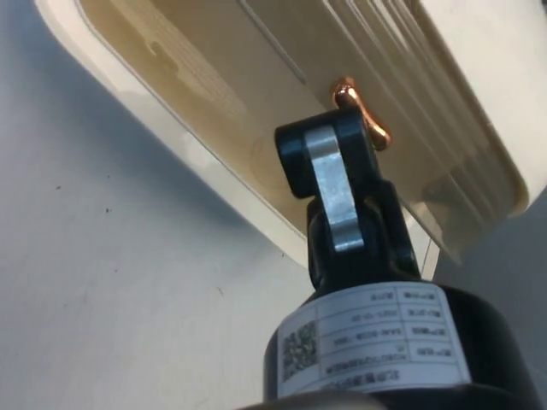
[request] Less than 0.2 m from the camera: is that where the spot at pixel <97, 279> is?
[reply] No.
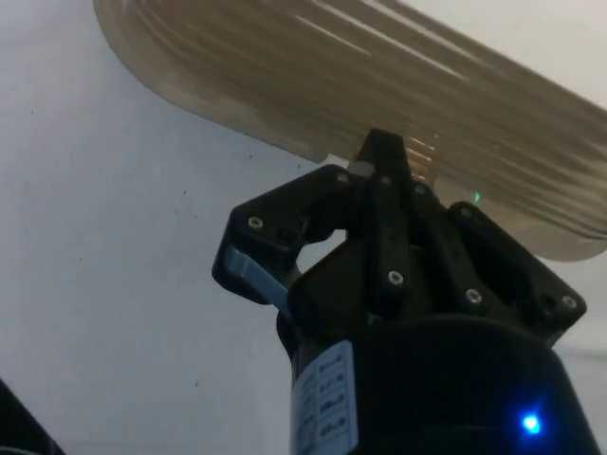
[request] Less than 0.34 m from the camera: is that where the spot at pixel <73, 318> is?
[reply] No.
